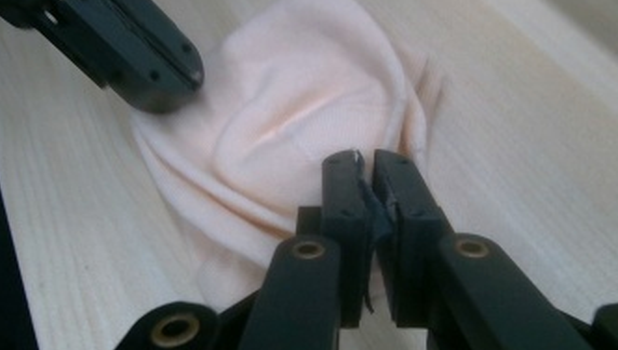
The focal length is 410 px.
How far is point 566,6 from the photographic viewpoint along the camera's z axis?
5.50 inches

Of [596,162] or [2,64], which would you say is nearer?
[596,162]

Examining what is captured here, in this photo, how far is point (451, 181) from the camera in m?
0.125

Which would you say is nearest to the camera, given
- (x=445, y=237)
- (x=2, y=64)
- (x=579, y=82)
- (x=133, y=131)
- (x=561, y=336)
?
(x=561, y=336)

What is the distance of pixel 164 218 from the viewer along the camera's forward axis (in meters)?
0.139

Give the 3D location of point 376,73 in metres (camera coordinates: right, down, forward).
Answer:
(0.018, -0.027, 0.107)

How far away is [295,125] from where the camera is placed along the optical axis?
0.108 metres

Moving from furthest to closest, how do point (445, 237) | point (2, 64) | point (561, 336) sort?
point (2, 64) > point (445, 237) > point (561, 336)

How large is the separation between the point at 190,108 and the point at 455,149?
8.9 centimetres

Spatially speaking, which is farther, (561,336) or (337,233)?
(337,233)

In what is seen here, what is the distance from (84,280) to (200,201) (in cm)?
5.4

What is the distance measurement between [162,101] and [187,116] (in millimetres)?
14

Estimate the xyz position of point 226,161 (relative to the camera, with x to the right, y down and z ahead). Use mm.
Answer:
(-22, -4, 110)

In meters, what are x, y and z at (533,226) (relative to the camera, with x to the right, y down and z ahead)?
(0.066, 0.015, 0.116)

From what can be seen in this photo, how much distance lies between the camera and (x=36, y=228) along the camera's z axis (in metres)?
0.147

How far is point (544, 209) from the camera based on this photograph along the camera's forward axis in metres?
0.117

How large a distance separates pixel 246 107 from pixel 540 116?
3.69 inches

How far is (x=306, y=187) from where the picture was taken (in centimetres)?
10.1

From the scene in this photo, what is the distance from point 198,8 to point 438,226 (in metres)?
0.149

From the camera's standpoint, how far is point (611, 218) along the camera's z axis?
112mm

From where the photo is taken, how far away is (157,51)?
11.8 cm

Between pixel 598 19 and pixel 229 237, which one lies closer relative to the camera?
pixel 229 237
